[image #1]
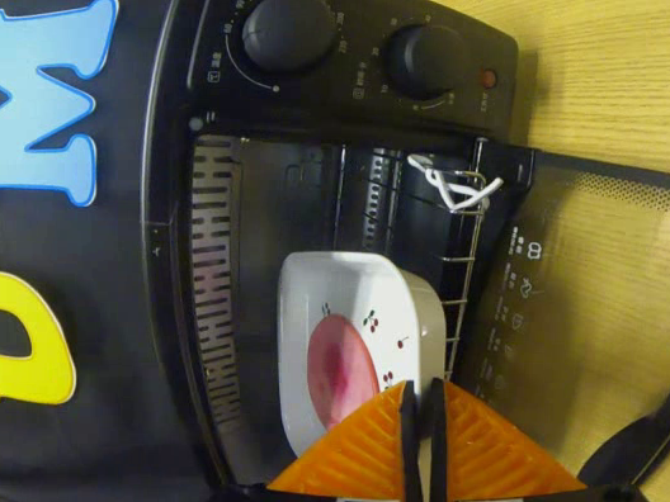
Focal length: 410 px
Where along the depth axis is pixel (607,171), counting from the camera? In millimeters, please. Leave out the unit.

145

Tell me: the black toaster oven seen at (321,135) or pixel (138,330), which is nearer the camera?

black toaster oven seen at (321,135)

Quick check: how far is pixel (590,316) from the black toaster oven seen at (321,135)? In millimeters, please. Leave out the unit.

152

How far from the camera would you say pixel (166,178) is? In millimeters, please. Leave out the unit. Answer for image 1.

143

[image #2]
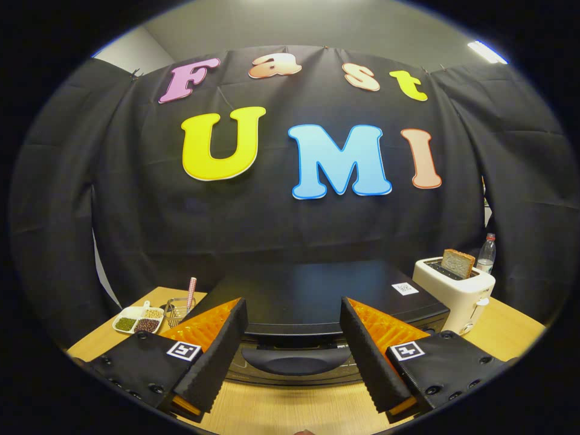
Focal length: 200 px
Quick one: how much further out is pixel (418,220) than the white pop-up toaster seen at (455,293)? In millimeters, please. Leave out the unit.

428

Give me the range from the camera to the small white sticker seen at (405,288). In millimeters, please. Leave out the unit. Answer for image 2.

227

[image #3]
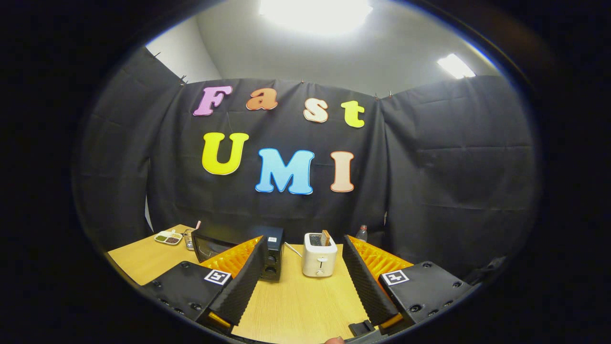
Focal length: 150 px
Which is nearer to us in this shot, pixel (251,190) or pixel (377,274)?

pixel (377,274)

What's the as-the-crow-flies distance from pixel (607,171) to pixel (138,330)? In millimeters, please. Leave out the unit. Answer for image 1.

648

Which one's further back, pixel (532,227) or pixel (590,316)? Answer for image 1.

pixel (532,227)

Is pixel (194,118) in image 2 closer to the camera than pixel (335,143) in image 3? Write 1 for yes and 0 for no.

1

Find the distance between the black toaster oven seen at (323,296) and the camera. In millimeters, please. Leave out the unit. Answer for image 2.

240

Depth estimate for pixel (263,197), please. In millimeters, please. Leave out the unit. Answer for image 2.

595

